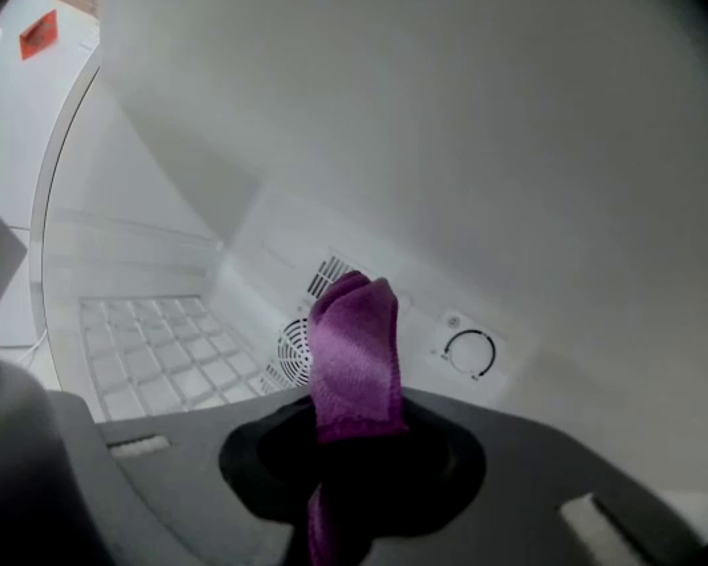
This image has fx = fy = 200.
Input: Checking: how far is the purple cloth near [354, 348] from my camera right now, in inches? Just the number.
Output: 3.5
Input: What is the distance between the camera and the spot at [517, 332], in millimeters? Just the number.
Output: 139
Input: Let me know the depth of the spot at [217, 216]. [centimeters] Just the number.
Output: 20.1
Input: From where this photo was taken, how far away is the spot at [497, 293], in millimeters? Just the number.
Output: 147
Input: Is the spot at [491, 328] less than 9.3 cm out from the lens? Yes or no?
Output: No.
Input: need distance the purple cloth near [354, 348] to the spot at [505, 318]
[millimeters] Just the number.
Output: 136
